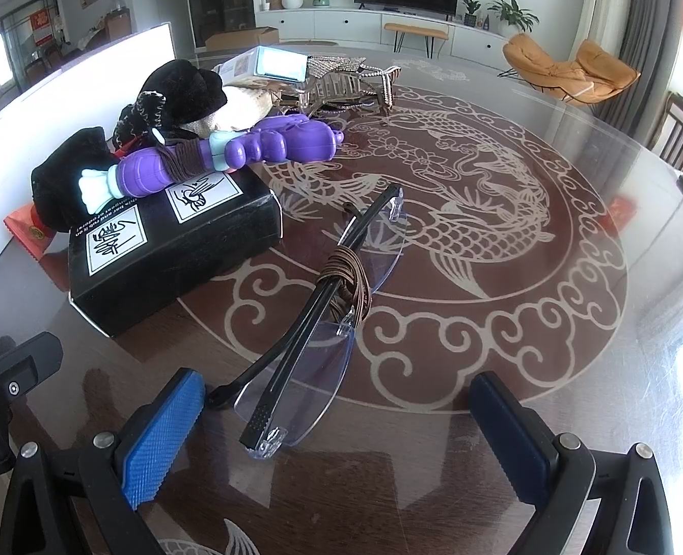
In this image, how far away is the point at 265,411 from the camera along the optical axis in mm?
81

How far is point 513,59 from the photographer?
4.131ft

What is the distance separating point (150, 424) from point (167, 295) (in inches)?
2.73

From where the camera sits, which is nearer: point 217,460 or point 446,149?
point 217,460

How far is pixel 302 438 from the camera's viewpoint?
98 mm

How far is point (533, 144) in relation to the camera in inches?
9.32

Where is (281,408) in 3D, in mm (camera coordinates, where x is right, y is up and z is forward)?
(-21, -47, 105)

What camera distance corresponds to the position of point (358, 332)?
0.408ft

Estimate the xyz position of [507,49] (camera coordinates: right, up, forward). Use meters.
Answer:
(0.970, 1.330, 1.280)

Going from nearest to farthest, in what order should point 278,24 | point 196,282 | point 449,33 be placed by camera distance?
point 196,282
point 449,33
point 278,24

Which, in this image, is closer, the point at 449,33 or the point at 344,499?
the point at 344,499

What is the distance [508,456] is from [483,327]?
0.06m

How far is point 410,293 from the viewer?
0.445 ft

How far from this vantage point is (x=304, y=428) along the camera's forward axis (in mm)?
100

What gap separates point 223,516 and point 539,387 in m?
0.13

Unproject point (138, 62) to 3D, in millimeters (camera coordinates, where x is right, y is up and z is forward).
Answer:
(-220, 237, 230)

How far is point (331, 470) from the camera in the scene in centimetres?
9.2

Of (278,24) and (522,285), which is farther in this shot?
(278,24)

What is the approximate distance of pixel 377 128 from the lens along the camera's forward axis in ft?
0.74

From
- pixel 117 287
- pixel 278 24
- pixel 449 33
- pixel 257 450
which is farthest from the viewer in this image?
pixel 278 24

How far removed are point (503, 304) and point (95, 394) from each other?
0.19m

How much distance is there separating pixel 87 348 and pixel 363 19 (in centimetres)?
276.7

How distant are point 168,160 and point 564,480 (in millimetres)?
173
